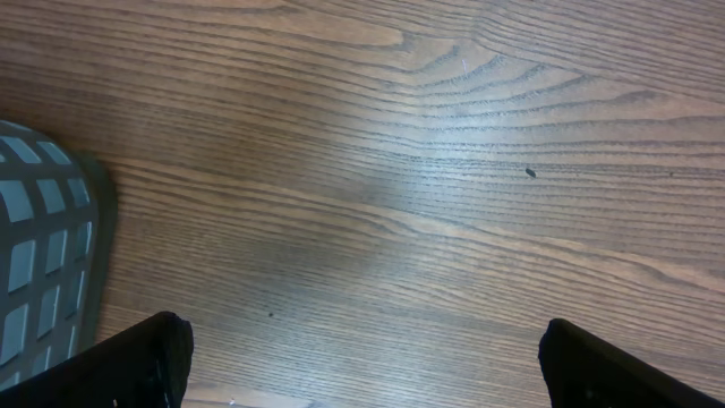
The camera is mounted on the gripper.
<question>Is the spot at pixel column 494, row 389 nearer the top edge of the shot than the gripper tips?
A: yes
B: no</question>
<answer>B</answer>
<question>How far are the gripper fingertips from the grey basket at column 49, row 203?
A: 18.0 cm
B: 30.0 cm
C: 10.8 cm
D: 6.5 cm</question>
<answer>A</answer>
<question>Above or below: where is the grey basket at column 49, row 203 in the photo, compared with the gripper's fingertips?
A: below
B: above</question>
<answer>B</answer>
